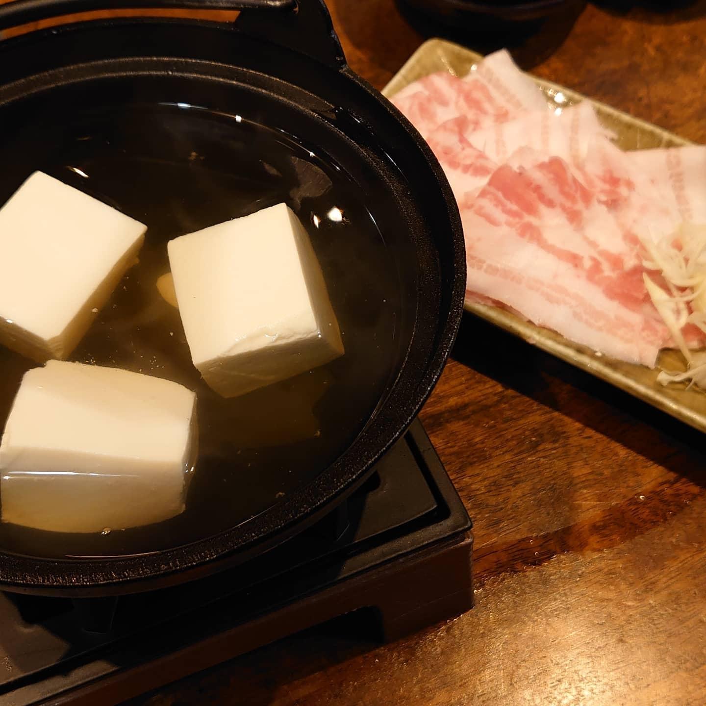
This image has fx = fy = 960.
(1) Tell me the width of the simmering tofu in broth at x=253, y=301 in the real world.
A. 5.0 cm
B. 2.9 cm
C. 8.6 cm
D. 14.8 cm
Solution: A.
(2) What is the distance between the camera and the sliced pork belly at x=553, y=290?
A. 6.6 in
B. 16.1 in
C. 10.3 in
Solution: B.
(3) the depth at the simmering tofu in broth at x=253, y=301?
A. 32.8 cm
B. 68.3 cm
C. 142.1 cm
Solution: A.
